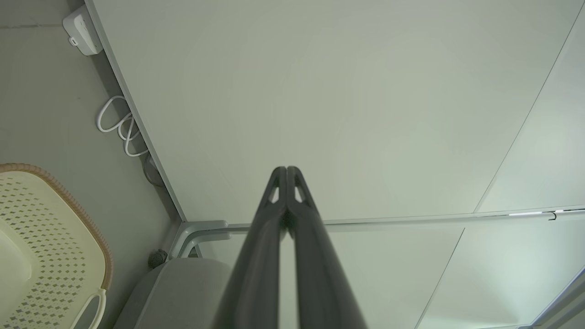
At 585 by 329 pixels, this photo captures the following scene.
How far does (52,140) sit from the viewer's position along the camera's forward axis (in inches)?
18.45

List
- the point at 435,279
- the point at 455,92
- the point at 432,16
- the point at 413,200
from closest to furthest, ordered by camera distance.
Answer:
the point at 432,16 → the point at 455,92 → the point at 413,200 → the point at 435,279

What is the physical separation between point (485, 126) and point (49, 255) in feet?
3.733

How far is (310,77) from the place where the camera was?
59.5 centimetres

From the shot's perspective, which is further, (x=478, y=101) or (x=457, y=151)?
(x=457, y=151)

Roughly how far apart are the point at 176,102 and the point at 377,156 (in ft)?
2.090

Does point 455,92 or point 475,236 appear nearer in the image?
point 455,92

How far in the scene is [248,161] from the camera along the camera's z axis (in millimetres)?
741

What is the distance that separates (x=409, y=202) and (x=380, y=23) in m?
0.636

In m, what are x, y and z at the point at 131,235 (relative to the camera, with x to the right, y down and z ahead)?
(-0.506, 0.248, 0.696)

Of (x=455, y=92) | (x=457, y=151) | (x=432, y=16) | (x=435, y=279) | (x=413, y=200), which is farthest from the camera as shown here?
(x=435, y=279)

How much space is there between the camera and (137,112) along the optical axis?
641 millimetres

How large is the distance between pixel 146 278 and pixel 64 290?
11.01 inches

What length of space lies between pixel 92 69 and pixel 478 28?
999 millimetres

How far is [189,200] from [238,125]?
384 mm

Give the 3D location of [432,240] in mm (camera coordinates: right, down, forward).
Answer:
(611, 360, 947)

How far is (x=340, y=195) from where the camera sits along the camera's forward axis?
831 mm

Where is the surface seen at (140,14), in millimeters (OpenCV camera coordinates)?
(-350, -333, 507)

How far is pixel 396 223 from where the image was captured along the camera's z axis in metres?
0.897

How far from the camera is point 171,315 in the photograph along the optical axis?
21.38 inches

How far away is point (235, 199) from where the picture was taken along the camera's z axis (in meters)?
0.838

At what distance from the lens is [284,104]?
2.081 ft

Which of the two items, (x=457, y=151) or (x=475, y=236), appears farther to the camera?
(x=475, y=236)
